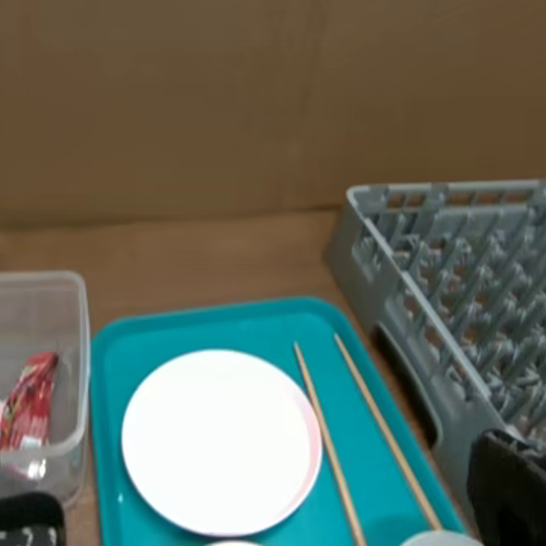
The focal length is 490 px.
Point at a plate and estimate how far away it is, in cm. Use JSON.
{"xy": [222, 434], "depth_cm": 47.6}
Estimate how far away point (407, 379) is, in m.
0.544
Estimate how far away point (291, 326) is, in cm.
59.5
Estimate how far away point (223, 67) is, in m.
0.581
